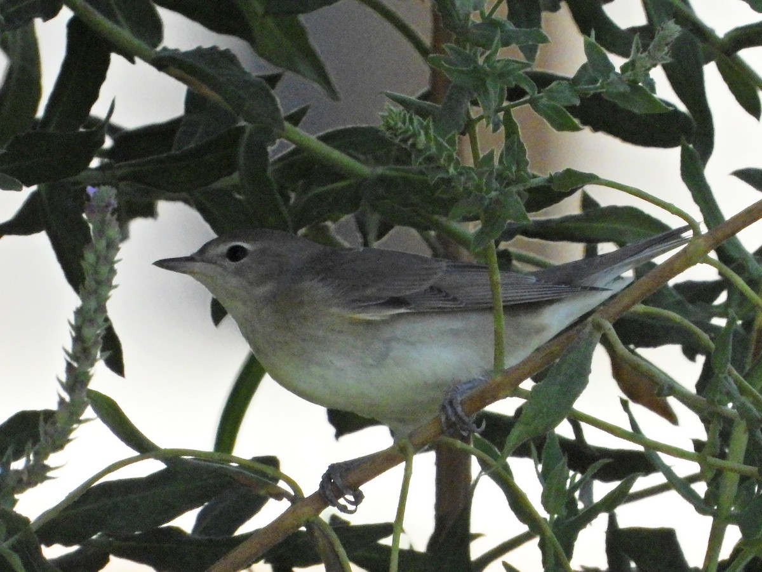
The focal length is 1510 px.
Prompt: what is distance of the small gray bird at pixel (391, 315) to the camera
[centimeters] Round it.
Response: It's about 42 centimeters away.

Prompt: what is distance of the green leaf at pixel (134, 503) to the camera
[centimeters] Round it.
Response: It's about 34 centimeters away.

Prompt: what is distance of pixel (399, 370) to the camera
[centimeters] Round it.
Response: It's about 40 centimeters away.

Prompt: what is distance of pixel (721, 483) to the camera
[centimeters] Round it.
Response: It's about 30 centimeters away.

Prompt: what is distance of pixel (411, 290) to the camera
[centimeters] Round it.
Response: It's about 43 centimeters away.

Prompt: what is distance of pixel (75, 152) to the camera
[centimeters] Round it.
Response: It's about 35 centimeters away.

